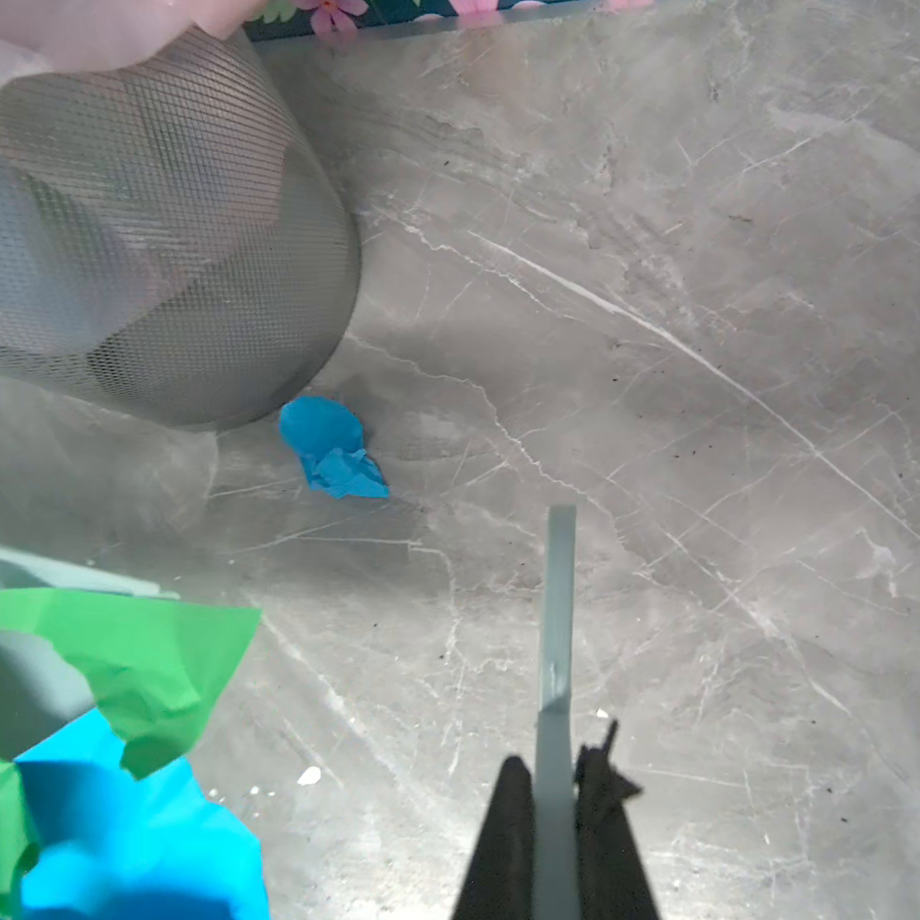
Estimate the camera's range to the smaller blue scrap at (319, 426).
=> The depth at the smaller blue scrap at (319, 426) is 35.1 cm.
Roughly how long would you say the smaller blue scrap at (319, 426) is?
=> At full length, the smaller blue scrap at (319, 426) measures close to 6.6 cm.
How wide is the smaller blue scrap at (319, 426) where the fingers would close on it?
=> The smaller blue scrap at (319, 426) measures 4.2 cm across.
